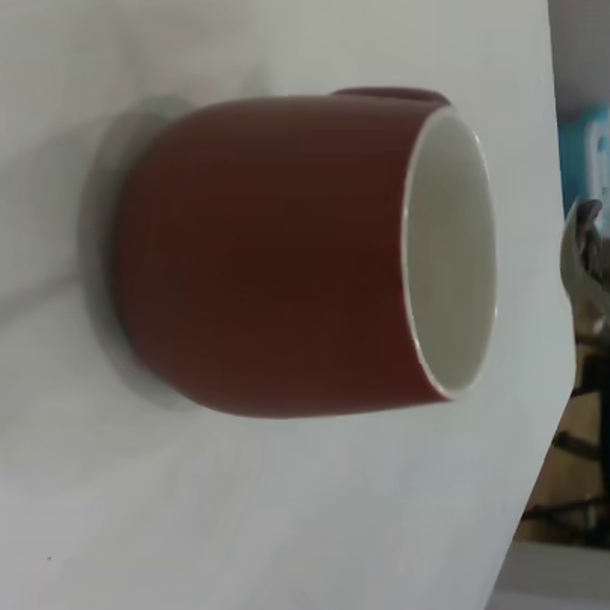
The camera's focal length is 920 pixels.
Input: How wide do my fingers need to spread to hold the rounded dark-red ceramic mug @ x=293, y=257?
(A) 0.229 m
(B) 0.053 m
(C) 0.476 m
(D) 0.110 m
Output: (D) 0.110 m
